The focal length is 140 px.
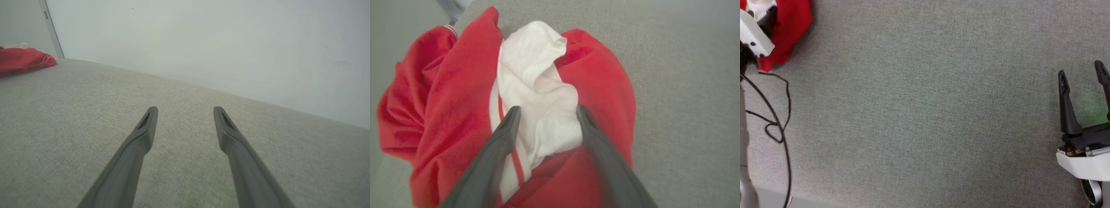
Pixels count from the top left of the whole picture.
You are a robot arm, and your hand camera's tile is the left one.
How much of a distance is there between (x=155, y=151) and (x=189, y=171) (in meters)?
0.040

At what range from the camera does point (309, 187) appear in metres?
0.116

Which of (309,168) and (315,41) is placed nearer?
(309,168)

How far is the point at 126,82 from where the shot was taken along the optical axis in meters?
0.295

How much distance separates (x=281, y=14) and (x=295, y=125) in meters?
0.301

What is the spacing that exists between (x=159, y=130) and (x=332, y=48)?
452 millimetres

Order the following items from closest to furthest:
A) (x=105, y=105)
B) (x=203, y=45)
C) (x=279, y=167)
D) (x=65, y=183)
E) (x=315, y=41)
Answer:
(x=65, y=183)
(x=279, y=167)
(x=105, y=105)
(x=315, y=41)
(x=203, y=45)

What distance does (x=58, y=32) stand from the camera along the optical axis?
779 millimetres

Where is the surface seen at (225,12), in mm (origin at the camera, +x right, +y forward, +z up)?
(116, 391, 253)

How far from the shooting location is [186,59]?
501 mm

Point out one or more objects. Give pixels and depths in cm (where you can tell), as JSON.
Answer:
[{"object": "pale wall", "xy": [203, 43], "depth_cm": 45.4}, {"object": "garment", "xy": [23, 59]}]

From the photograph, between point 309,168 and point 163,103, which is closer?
point 309,168

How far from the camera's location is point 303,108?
407 millimetres

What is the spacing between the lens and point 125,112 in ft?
0.642

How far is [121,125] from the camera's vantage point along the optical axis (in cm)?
17.2

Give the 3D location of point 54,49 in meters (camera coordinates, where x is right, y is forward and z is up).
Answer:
(-0.765, 0.798, 0.317)

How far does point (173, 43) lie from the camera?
499mm

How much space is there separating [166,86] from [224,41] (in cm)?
25.4
